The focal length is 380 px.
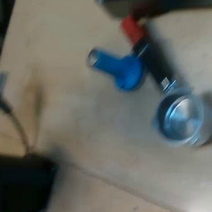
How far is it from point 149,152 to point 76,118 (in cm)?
16.4

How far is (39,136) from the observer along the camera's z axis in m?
0.64

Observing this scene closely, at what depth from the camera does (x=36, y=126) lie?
25.87 inches

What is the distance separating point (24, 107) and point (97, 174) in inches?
9.81

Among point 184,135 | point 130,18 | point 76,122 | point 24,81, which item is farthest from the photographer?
point 24,81

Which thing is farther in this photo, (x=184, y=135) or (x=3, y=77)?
(x=3, y=77)

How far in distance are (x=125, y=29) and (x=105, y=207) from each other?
232mm

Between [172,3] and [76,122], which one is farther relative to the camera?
[76,122]

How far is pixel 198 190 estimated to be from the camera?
386 mm

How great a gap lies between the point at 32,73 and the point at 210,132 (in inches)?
16.48

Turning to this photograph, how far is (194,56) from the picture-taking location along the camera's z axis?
434 mm

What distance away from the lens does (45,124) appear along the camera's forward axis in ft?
2.09

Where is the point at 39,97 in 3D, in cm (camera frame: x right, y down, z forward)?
(-11.5, -1.5, 67.3)

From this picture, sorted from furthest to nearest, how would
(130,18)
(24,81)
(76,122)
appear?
1. (24,81)
2. (76,122)
3. (130,18)

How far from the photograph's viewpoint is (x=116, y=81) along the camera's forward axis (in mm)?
500

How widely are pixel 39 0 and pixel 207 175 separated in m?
0.52

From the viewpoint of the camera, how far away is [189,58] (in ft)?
1.44

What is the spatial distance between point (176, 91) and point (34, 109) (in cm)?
35.1

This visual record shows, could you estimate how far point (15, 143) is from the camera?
699mm

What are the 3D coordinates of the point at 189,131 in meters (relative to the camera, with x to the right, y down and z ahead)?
(0.087, 0.027, 0.390)

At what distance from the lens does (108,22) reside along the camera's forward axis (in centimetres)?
57.4

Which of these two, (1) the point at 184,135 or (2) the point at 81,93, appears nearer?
(1) the point at 184,135

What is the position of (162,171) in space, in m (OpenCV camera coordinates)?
(0.065, 0.076, 0.428)
